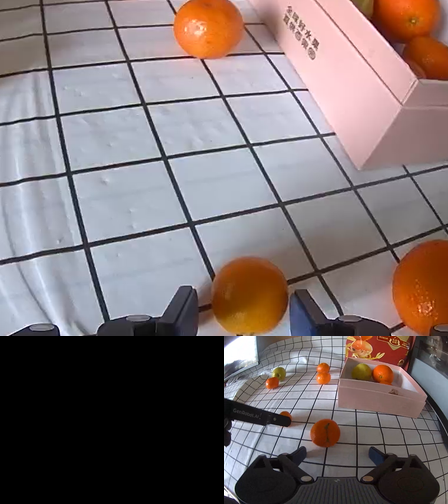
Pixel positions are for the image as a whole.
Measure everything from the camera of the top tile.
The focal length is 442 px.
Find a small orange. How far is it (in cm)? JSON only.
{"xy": [249, 295], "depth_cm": 14.4}
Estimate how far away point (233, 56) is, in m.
0.280
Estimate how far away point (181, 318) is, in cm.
11.1
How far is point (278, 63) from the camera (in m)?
0.288
